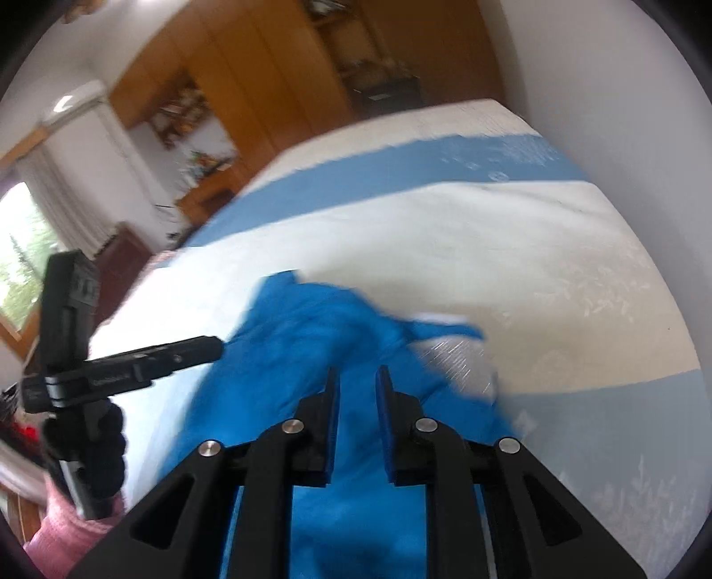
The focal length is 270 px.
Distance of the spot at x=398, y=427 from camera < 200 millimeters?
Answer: Yes.
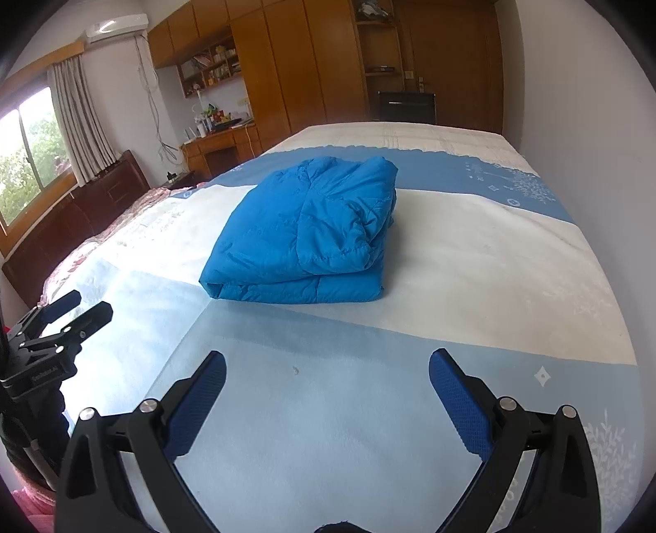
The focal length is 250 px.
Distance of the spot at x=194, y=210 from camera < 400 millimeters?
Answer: No.
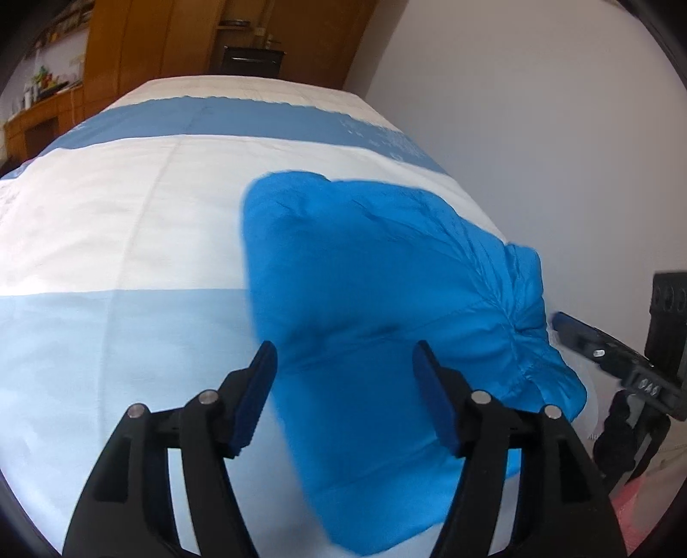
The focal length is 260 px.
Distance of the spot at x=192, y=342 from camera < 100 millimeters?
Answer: No.
